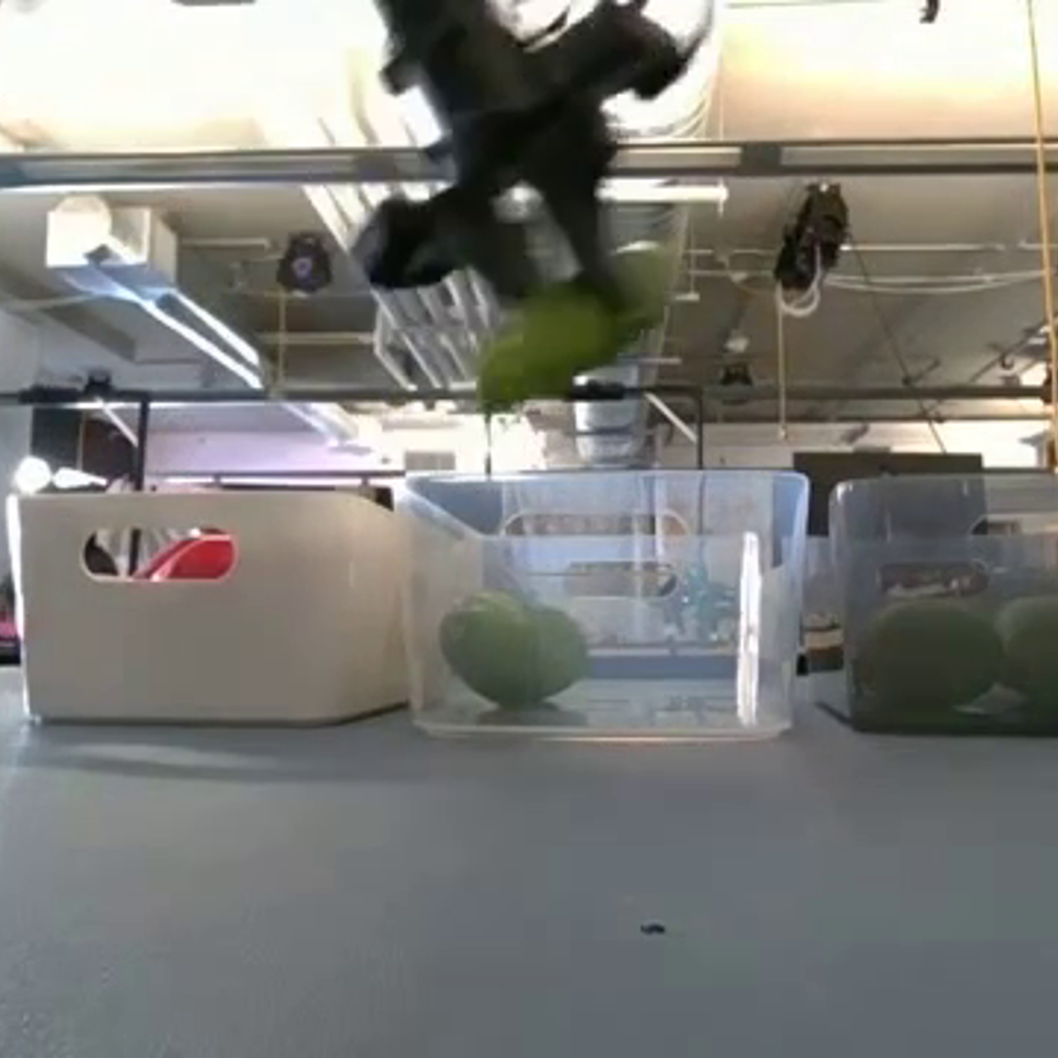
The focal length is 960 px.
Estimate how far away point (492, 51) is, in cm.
42.8
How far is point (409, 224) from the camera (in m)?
0.479
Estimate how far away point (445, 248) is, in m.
0.448
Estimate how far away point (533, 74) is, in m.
0.453
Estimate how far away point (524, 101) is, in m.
0.431
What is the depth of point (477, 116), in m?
0.418
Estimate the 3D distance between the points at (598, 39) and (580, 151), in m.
0.053
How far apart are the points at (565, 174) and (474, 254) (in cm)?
5.5
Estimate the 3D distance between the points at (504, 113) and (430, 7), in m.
0.057
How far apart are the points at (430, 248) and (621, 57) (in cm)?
12.6
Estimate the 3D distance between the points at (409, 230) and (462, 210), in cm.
4.5
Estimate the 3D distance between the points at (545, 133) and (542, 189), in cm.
2.9
